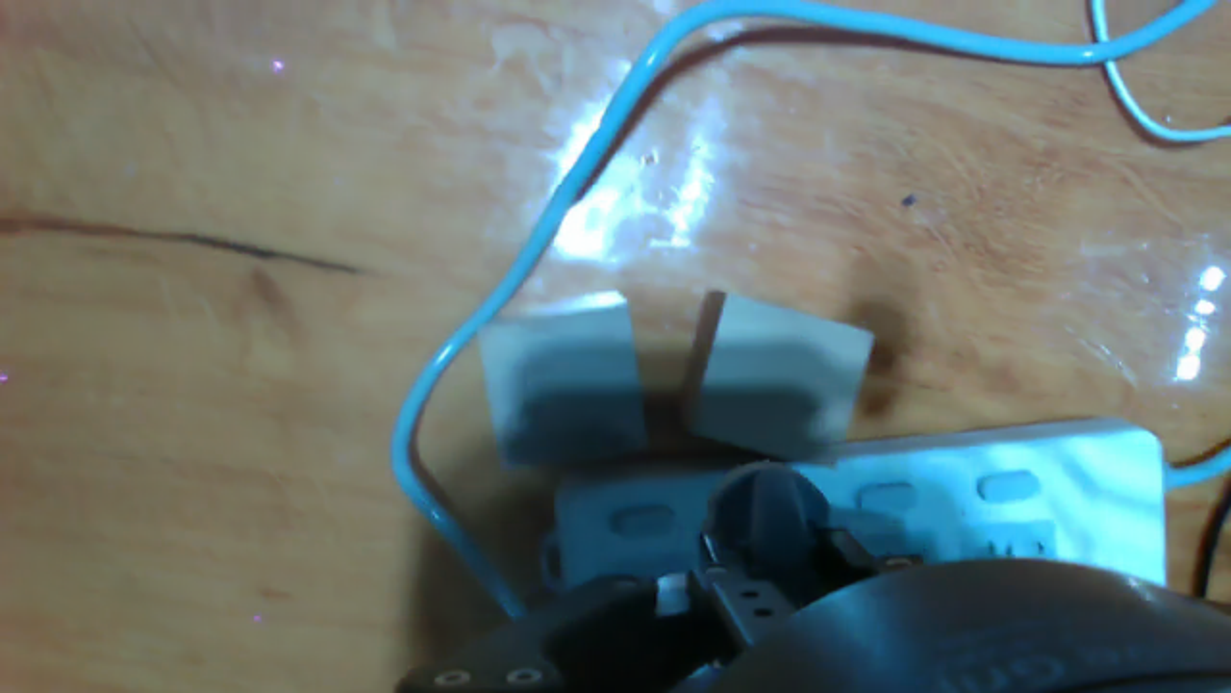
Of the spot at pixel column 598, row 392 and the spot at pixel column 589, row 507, the spot at pixel column 589, row 507 is lower.
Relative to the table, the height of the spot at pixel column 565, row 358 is 5 centimeters.
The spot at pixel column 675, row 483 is 3 centimeters above the table.
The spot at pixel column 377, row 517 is 0 centimeters above the table.
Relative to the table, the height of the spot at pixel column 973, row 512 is 3 centimeters.
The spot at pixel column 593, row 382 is 5 centimeters above the table.
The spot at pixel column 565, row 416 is 5 centimeters above the table.
